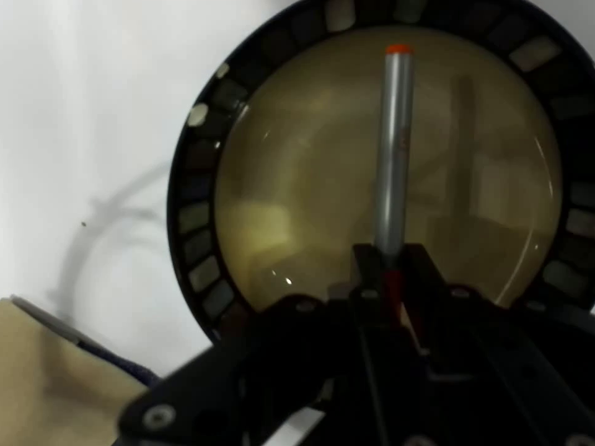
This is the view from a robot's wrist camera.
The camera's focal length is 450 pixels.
Q: Tell me how far into the scene the bowl at <301, 185> sits, measured from the camera. (in cm)
A: Somewhere near 23.9 cm.
Q: Which is nearest the camera out of pixel <105, 423> and the marker at <395, 148>?
A: The closer one is the marker at <395, 148>.
Q: Taking pixel <242, 64> as the closer one, how much farther is pixel <252, 179>? (in cm)
A: Pixel <252, 179> is farther by 4.9 cm.
